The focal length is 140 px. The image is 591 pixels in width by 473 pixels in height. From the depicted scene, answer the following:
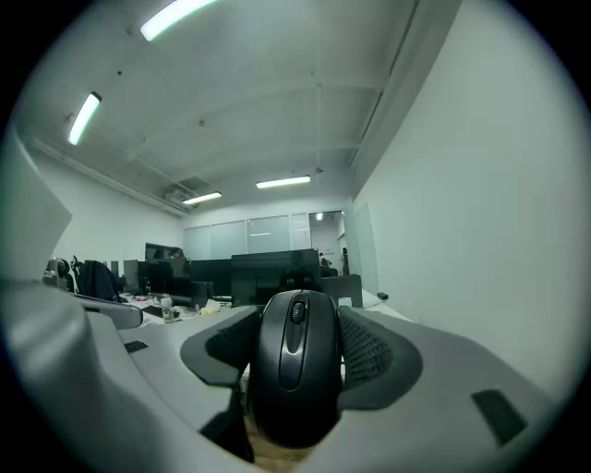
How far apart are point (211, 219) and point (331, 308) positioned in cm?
521.5

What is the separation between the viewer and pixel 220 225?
4.31 metres

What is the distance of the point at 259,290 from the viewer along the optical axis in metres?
0.99

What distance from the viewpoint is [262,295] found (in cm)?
98.1

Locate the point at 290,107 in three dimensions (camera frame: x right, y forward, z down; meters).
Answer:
(-0.129, 2.220, -2.597)

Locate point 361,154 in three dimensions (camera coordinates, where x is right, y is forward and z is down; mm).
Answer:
(1837, 3432, -2326)

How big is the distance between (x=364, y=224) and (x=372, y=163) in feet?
4.95

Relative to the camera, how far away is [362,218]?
3052 millimetres

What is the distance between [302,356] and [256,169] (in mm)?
4657

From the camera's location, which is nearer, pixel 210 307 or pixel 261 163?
pixel 210 307

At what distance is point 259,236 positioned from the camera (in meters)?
4.14

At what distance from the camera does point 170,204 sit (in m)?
3.69

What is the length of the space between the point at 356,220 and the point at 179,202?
18.145 feet

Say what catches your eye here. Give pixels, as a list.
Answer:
- black mouse (295,370)

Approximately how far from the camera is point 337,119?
8.393 feet

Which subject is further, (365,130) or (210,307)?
(365,130)

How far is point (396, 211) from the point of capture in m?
1.86

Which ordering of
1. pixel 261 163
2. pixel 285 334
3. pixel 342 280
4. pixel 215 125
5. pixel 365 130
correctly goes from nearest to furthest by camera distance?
pixel 285 334 < pixel 342 280 < pixel 215 125 < pixel 365 130 < pixel 261 163
